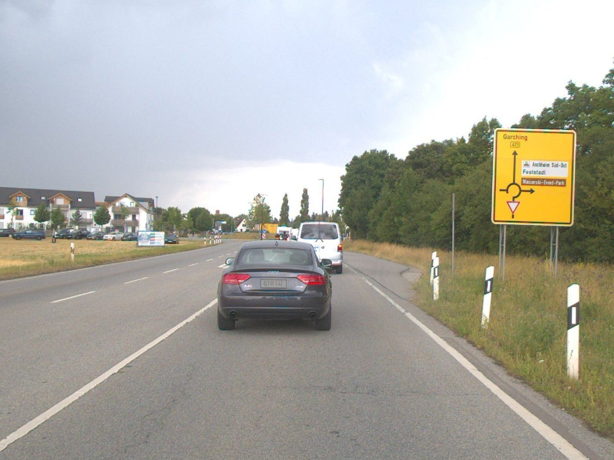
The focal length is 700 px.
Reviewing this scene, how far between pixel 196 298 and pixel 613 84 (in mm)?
43465

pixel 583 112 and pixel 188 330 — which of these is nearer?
pixel 188 330

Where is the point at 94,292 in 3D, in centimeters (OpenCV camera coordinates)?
(-553, 155, 1851)

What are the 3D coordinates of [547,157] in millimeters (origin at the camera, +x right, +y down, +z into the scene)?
(7710, -2213, 22015)

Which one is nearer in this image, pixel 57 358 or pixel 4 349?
pixel 57 358

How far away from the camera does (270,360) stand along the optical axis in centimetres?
860

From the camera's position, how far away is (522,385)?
24.4 ft

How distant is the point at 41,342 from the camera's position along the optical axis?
10.1 m

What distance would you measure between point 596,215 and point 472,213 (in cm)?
1416

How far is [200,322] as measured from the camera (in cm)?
1216

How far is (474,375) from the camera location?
7733 mm

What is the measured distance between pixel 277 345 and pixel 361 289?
405 inches

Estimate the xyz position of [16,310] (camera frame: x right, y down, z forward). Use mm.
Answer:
(-5753, 1528, 14208)

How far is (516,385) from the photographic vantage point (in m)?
7.43

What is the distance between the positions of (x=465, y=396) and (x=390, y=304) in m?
8.84

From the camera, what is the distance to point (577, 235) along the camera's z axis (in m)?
31.9

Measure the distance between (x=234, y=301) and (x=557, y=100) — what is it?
178ft

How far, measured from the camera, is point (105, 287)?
20.2 meters

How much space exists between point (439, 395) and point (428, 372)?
3.50 feet

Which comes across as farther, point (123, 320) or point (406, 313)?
point (406, 313)

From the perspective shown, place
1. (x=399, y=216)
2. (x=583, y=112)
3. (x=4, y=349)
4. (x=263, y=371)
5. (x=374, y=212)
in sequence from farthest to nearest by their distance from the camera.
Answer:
1. (x=374, y=212)
2. (x=399, y=216)
3. (x=583, y=112)
4. (x=4, y=349)
5. (x=263, y=371)

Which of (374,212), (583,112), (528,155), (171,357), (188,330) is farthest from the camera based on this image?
(374,212)

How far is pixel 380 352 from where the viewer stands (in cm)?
926
